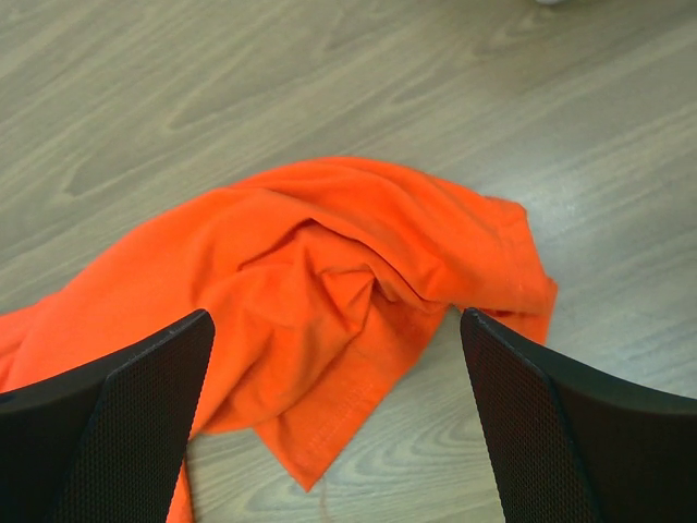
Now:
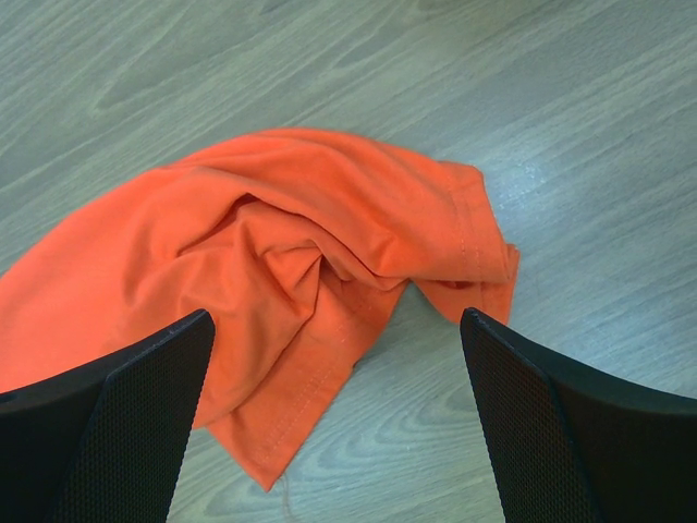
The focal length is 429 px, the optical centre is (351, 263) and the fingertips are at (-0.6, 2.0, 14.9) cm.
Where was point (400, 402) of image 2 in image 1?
[436, 417]
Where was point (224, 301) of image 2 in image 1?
[282, 314]
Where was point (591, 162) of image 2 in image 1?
[630, 205]
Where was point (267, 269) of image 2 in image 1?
[323, 288]
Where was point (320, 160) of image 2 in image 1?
[375, 189]
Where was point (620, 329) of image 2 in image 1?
[650, 363]
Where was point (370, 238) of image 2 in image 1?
[419, 264]
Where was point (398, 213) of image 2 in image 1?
[445, 242]
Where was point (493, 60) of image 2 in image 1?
[540, 105]
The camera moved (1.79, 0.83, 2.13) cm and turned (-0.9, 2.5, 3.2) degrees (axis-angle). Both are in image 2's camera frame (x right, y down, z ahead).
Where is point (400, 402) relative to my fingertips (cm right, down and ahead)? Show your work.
Match in image 1: (436, 417)
Lens distortion: small
Corrected for the turn = (436, 417) rotated by (0.9, -2.5, -3.2) degrees = (424, 404)
Disparity in x = 424 − 400 = 24 px
Pixels from centre = 424 − 351 = 73 px
Depth = (focal length × move right − pixels from centre × move ahead) ÷ disparity = (429 × 1.79 − 73 × 2.13) ÷ 24 = (767.91 − 155.49) ÷ 24 = 612.42 ÷ 24 = 25.5 cm
Right of the camera = (x − centre x) × depth ÷ focal length = (400 − 351) × 25.5 ÷ 429 = 2.9 cm
Down from the camera = (y − centre y) × depth ÷ focal length = (402 − 263) × 25.5 ÷ 429 = 8.3 cm
Offset = (right, down, depth) − fingertips = (2.9, 8.3, 25.5) − (-0.6, 2.0, 14.9) = (3.5, 6.3, 10.6) cm
Between the fingers? no
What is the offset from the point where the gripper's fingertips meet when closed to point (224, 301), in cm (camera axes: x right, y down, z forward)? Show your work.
Match in image 1: (282, 314)
Lens distortion: small
Corrected for the turn = (282, 314) rotated by (0.9, -2.5, -3.2) degrees = (266, 312)
Disparity in x = 266 − 224 = 42 px
Pixels from centre = 266 − 351 = -85 px
Depth = (focal length × move right − pixels from centre × move ahead) ÷ disparity = (429 × 1.79 − (-85) × 2.13) ÷ 42 = (767.91 − (-181.05)) ÷ 42 = 948.96 ÷ 42 = 22.6 cm
Right of the camera = (x − centre x) × depth ÷ focal length = (224 − 351) × 22.6 ÷ 429 = -6.7 cm
Down from the camera = (y − centre y) × depth ÷ focal length = (301 − 263) × 22.6 ÷ 429 = 2.0 cm
Offset = (right, down, depth) − fingertips = (-6.7, 2.0, 22.6) − (-0.6, 2.0, 14.9) = (-6.1, 0.0, 7.7) cm
Between the fingers? no
